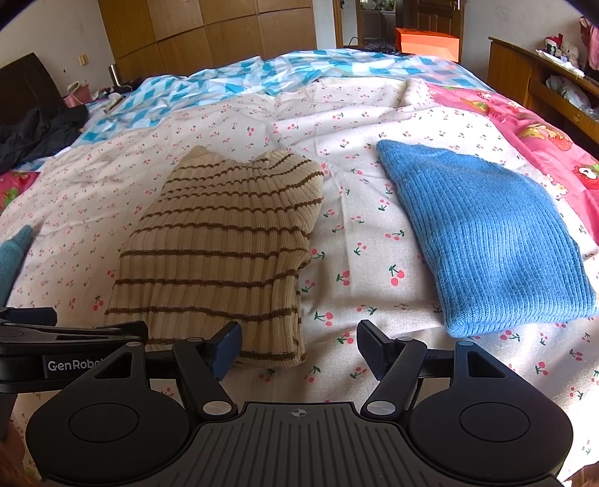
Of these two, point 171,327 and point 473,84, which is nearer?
point 171,327

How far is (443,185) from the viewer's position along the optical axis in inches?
8.84

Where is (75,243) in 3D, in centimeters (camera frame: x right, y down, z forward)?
(-33.7, -2.3, 31.8)

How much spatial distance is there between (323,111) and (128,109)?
2.879 feet

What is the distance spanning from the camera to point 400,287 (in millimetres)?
220

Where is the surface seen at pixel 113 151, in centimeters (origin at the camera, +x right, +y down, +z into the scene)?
(-45.0, -25.6, 52.5)

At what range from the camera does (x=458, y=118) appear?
35.3 cm

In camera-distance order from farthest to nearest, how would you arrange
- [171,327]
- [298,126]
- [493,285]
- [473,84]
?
[473,84]
[298,126]
[171,327]
[493,285]

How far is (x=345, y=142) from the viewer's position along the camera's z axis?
1.177ft

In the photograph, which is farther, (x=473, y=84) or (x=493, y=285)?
(x=473, y=84)

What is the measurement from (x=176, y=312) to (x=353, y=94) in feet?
1.78

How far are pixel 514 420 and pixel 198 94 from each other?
837mm

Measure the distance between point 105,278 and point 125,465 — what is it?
298 millimetres

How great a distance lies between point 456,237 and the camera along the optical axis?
18.6 cm

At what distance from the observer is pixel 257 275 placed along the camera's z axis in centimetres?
20.4

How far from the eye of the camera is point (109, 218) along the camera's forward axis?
0.34 metres

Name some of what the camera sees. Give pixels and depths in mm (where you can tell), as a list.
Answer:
- folded blue knit garment [487, 240]: 179 mm
- orange box [427, 43]: 759 mm
- pink printed cover [532, 127]
- wooden shelf [543, 82]

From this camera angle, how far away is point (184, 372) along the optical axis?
0.07 meters
